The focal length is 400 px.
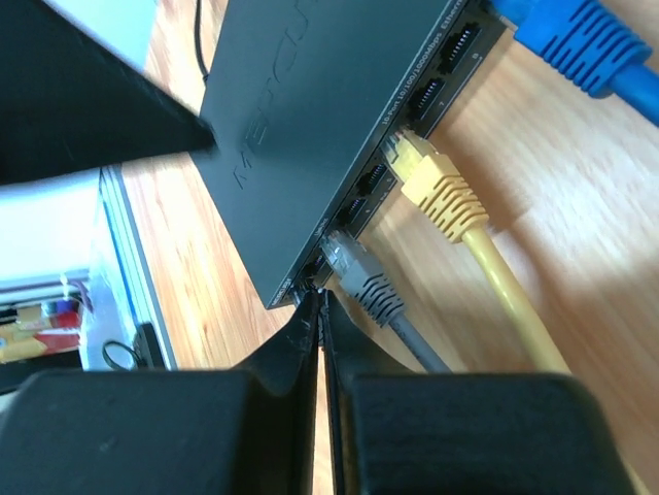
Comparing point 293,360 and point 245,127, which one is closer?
point 293,360

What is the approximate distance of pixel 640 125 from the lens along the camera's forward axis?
0.269 feet

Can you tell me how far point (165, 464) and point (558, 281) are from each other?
0.10m

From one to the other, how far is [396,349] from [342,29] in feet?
0.34

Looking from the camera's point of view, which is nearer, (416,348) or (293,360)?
(293,360)

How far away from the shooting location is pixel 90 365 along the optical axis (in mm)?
726

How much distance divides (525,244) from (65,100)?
0.15m

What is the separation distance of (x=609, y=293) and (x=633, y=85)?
0.146 feet

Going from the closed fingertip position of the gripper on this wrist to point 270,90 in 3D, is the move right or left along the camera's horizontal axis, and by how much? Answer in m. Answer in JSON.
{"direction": "left", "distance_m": 0.018}

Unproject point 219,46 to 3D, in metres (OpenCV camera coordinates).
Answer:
(-0.043, -0.082, 0.163)

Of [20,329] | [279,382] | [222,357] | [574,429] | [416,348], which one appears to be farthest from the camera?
[20,329]

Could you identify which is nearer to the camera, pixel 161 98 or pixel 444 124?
pixel 444 124

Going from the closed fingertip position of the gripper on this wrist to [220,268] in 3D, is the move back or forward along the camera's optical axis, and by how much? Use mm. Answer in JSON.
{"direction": "forward", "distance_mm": 104}

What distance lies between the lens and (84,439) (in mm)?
31

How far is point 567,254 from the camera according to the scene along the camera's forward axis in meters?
0.10

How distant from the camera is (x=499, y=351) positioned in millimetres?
112

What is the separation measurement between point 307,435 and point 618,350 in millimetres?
75

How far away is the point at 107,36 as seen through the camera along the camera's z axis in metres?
0.33

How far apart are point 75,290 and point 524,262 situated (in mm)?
691

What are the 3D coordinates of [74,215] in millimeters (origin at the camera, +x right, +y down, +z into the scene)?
(-333, -41, 525)

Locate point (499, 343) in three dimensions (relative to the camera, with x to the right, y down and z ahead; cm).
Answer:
(4.9, 2.8, 11.2)

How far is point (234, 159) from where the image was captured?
0.17 meters

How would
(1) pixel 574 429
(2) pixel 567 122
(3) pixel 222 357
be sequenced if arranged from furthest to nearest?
(3) pixel 222 357 > (2) pixel 567 122 > (1) pixel 574 429

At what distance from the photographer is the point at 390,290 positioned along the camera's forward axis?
0.405 ft

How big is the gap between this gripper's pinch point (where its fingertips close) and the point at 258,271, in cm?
3.0

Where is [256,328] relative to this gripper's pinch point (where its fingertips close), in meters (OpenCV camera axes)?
(-0.037, 0.026, 0.076)

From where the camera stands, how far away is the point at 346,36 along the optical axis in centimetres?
11.0
